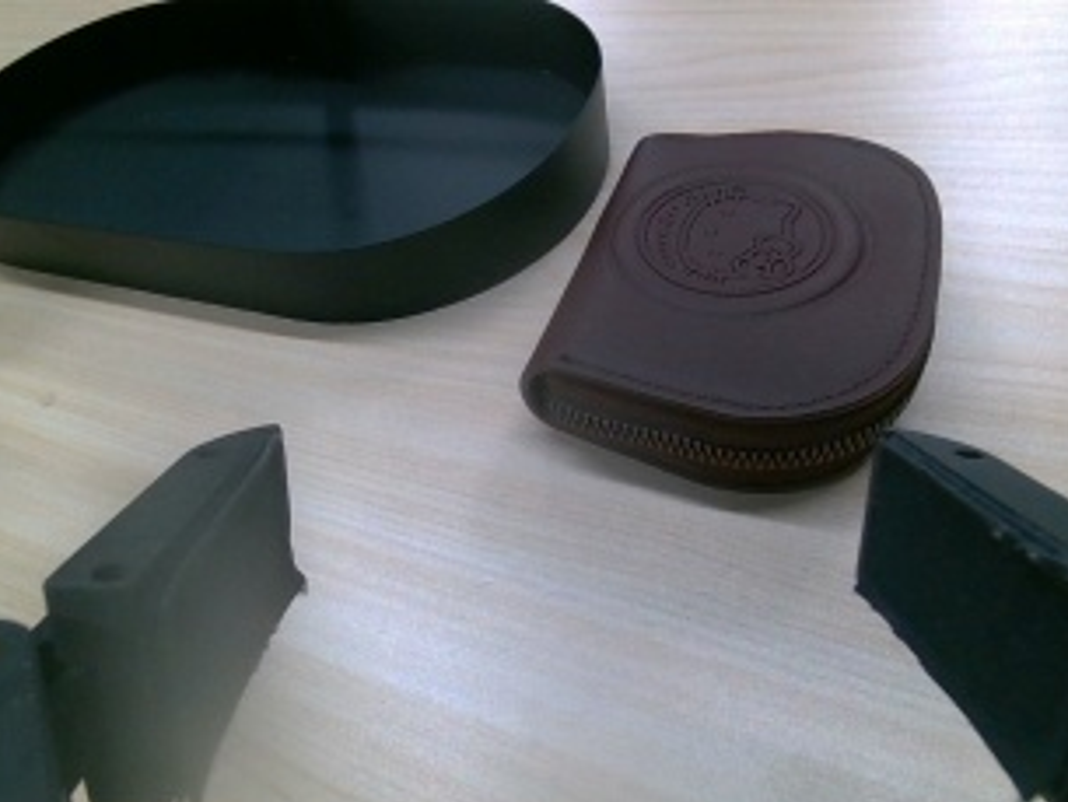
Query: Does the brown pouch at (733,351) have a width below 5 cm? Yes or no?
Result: No
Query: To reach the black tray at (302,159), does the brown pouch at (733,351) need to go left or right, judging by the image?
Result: left
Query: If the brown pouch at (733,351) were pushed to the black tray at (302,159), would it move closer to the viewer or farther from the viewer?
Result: farther
